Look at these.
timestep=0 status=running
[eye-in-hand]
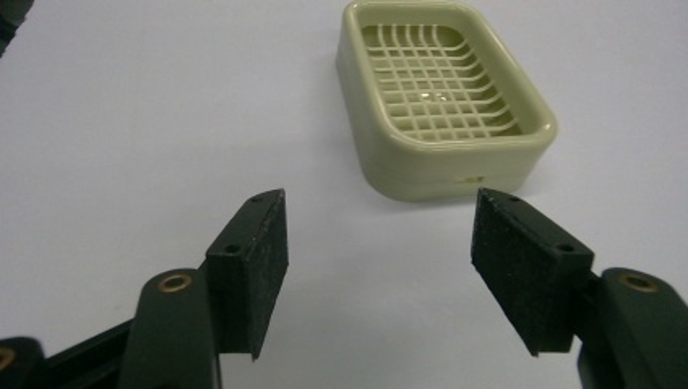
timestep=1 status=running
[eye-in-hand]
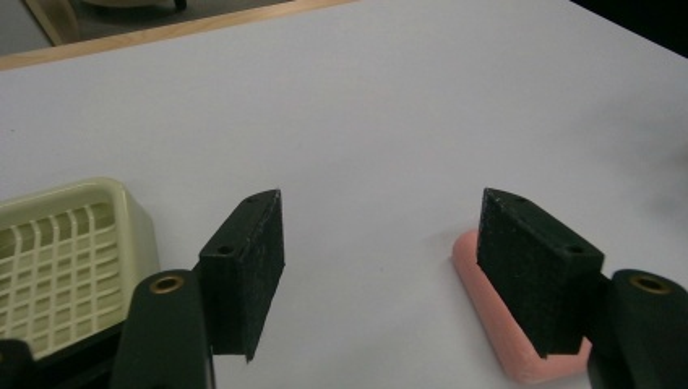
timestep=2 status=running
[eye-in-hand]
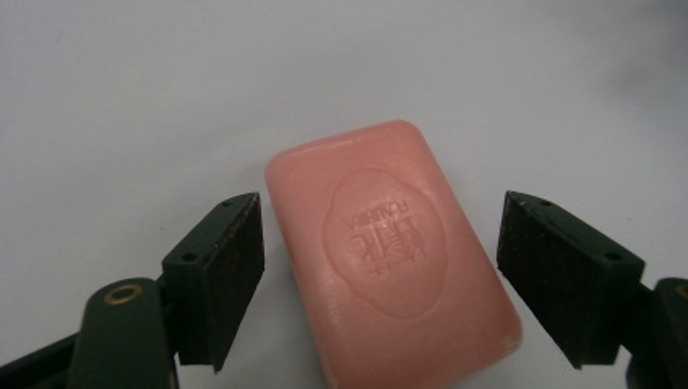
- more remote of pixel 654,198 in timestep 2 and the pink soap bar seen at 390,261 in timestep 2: pixel 654,198 in timestep 2
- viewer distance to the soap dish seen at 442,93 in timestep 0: 187 millimetres
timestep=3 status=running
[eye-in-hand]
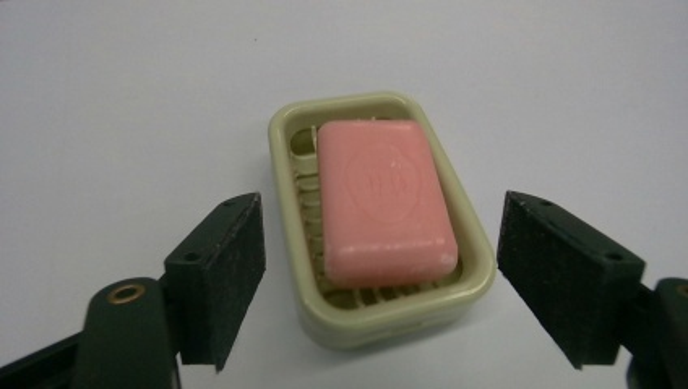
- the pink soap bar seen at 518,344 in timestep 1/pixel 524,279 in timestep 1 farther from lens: the pink soap bar seen at 518,344 in timestep 1
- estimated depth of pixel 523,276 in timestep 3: 90 millimetres
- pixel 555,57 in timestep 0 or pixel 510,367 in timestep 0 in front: pixel 510,367 in timestep 0
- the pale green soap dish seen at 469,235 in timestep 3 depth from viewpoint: 155 millimetres
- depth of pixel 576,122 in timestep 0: 210 millimetres
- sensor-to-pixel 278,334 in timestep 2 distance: 113 millimetres
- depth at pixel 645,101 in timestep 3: 254 millimetres
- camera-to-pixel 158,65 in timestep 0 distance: 202 millimetres
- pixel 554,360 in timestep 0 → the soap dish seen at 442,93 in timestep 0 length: 132 millimetres
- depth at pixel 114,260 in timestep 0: 135 millimetres
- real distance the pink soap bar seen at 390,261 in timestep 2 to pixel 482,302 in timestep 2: 27 millimetres
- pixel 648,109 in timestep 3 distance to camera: 249 millimetres
